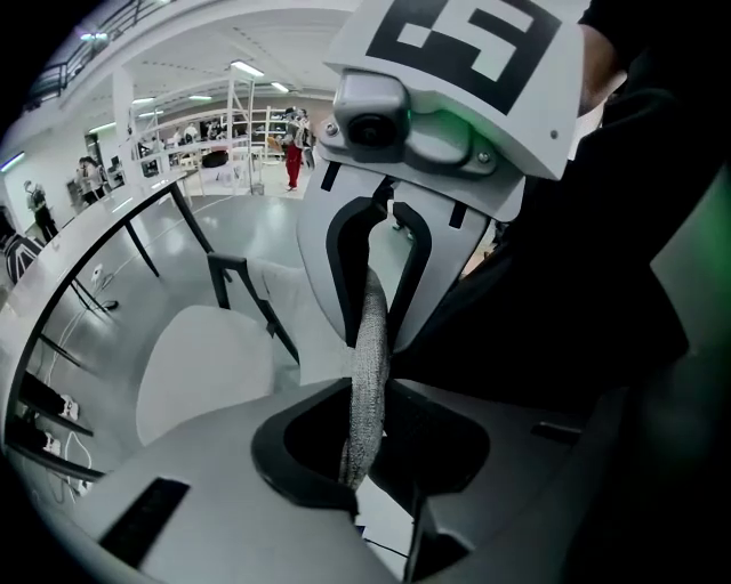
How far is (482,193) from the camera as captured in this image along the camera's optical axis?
0.269 ft

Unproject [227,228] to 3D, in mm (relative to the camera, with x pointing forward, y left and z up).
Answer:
(1509, 1496, 703)

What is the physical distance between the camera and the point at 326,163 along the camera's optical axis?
98mm

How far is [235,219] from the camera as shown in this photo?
1628mm

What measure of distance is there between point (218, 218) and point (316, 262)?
7.984 ft

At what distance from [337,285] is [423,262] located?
5.7 centimetres

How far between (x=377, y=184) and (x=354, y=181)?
0.015 metres

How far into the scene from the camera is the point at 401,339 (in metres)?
0.116

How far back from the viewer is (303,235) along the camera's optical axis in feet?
0.358

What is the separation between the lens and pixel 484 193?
82 mm

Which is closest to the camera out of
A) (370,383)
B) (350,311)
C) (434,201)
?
(370,383)

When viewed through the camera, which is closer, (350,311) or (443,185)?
(443,185)

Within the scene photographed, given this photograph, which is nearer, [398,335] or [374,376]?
[374,376]

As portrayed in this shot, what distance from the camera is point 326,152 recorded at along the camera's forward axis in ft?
0.311

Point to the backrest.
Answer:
(306, 311)

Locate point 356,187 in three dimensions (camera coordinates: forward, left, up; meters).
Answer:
(0.097, 0.006, 0.066)

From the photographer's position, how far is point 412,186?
0.093 metres

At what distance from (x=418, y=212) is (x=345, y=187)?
0.159 feet
